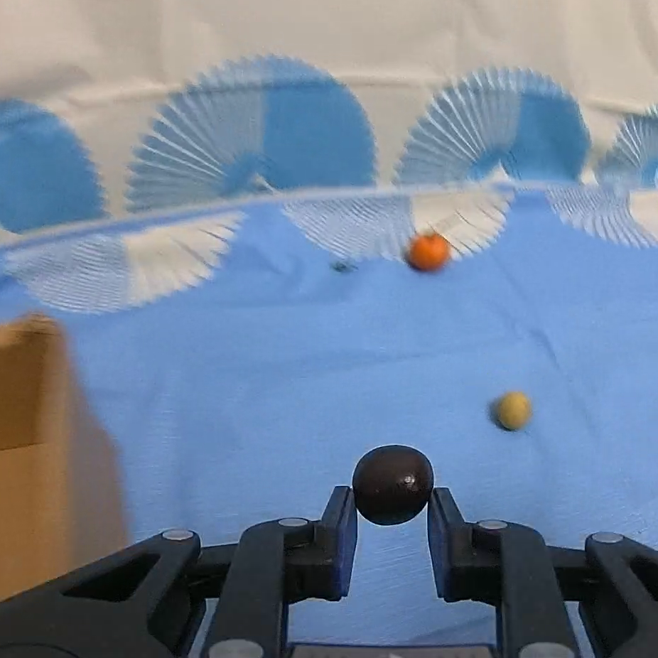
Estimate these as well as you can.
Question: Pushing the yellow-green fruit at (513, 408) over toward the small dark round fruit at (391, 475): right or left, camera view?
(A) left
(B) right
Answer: A

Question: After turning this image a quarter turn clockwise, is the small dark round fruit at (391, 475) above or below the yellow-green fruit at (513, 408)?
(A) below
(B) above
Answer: B

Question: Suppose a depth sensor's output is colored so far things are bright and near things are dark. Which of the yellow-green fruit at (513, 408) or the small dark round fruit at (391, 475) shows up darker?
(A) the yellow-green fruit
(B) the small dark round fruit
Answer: B

